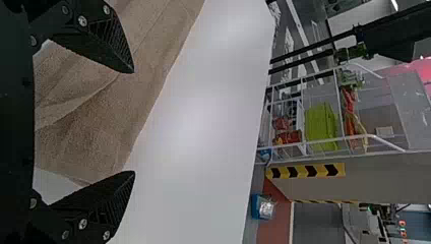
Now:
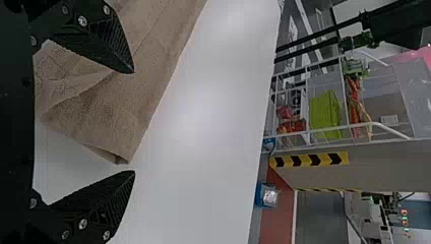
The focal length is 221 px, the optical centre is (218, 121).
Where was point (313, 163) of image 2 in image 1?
[310, 174]
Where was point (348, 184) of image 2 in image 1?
[345, 196]
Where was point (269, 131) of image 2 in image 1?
[265, 142]
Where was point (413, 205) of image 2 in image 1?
[411, 216]
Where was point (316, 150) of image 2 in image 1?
[312, 162]
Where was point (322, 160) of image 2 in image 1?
[319, 171]
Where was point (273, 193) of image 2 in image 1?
[270, 205]
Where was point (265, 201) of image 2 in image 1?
[261, 213]
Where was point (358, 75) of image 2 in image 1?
[353, 87]
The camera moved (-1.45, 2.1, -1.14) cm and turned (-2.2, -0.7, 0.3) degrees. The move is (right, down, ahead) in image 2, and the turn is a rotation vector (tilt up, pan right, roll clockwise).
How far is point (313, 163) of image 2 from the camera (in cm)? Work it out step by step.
Same point in image 1: (310, 174)
Lens distortion: small
Without the rotation = (310, 174) rotated by (2.2, 0.7, -0.3) degrees = (313, 165)
Disparity in y = 165 − 163 = 2 px, too small to triangulate
Estimated depth ≈ 223.2 cm
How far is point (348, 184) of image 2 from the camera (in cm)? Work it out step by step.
Same point in image 1: (345, 196)
Lens distortion: small
Without the rotation = (345, 196) rotated by (2.2, 0.7, -0.3) degrees = (347, 186)
Disparity in y = 186 − 184 = 2 px, too small to triangulate
Estimated depth ≈ 242.8 cm
